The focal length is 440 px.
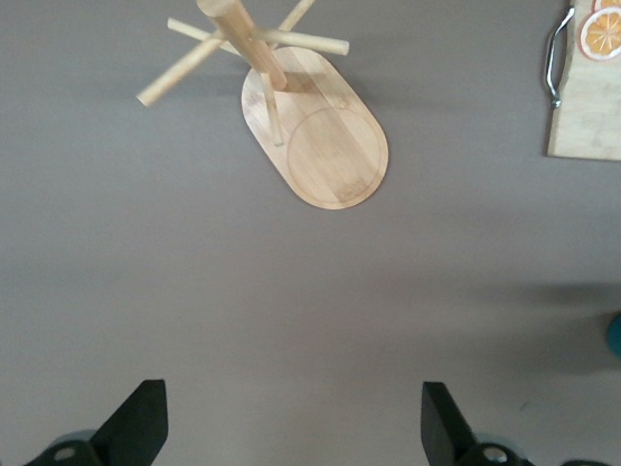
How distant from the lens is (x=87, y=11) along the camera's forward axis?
1.838 feet

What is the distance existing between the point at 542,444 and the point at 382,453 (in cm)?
23.4

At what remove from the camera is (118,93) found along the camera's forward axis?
0.574 m

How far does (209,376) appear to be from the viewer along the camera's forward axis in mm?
628

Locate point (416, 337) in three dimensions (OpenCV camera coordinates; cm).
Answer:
(14.9, 14.7, 60.1)

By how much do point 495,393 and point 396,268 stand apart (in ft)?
0.771

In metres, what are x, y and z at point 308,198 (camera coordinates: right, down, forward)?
(-0.003, -0.045, 0.573)

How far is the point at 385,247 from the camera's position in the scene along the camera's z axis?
0.584 meters

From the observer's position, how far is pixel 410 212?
57.5cm

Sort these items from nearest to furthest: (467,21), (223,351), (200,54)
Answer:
1. (200,54)
2. (467,21)
3. (223,351)

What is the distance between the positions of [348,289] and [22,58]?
52.4 centimetres

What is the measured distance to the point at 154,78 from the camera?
56.8cm

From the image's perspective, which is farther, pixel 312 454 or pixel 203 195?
pixel 312 454

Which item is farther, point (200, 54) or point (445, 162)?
point (445, 162)

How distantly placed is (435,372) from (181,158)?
0.459 metres

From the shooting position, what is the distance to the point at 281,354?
616 millimetres

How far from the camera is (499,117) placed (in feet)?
1.803

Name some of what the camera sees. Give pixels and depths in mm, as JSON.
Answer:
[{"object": "rack", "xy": [318, 138], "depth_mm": 558}]
